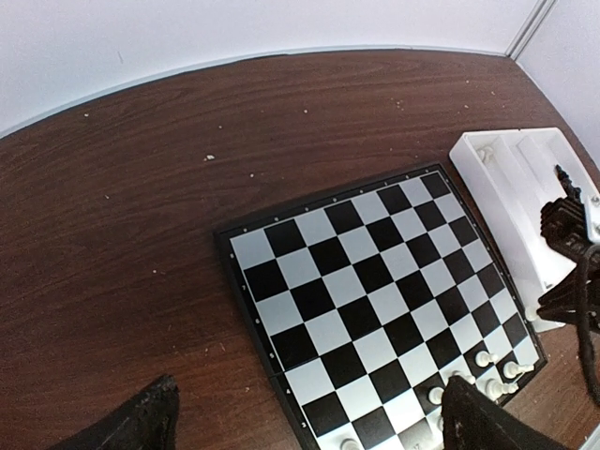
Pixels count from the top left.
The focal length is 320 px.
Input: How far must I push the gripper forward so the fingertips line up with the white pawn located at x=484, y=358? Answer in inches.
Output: 5.1 in.
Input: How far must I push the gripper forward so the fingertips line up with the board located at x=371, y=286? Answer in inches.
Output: 7.0 in.
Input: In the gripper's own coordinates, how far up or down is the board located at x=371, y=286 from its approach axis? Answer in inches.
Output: Down: 2.9 in.
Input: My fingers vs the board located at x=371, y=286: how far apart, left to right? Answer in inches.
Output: Right: 2.2 in.
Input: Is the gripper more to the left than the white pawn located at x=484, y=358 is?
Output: Yes.
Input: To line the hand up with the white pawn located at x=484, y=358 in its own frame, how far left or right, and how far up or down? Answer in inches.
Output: Right: 6.8 in, down: 5.4 in.
